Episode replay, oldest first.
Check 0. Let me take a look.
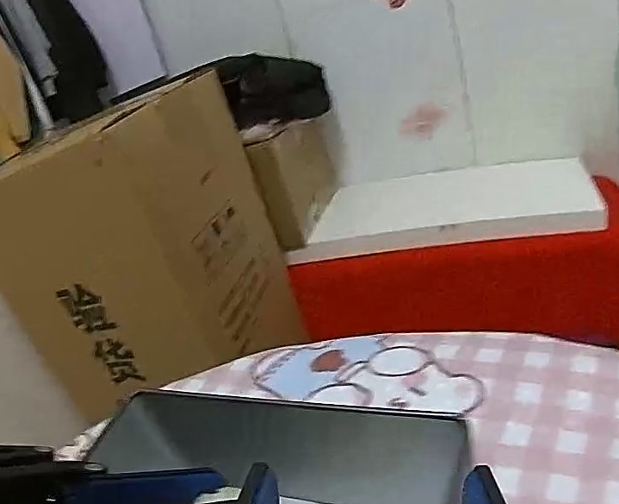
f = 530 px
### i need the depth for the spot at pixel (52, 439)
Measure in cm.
99

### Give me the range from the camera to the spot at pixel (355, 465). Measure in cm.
18

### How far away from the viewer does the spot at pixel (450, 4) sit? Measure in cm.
111

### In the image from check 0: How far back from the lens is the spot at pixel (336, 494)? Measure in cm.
20

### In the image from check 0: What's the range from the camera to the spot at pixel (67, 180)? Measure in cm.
72

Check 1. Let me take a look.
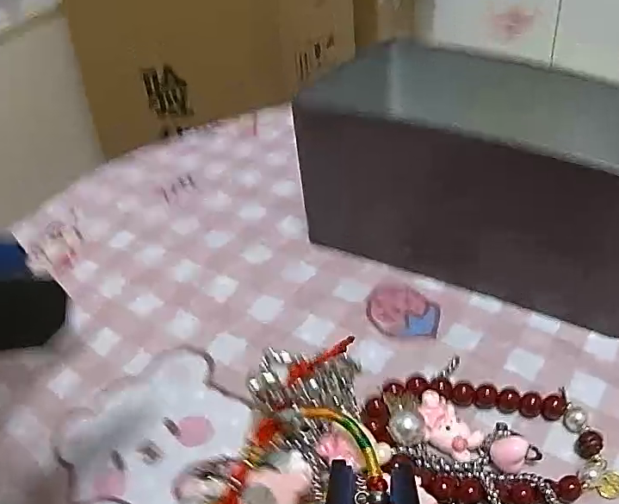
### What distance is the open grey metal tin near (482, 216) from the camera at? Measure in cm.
18

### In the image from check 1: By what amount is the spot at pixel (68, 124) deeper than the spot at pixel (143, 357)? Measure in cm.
78

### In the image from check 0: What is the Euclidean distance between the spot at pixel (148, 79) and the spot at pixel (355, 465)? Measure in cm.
133

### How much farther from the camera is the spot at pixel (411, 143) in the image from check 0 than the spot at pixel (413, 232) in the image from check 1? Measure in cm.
111

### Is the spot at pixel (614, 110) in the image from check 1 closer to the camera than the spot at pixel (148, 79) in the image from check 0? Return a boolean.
true

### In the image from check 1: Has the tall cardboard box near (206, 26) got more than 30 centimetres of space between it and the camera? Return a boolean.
true

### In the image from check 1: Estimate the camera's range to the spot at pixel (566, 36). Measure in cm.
117

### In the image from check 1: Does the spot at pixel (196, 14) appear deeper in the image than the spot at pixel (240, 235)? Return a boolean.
true

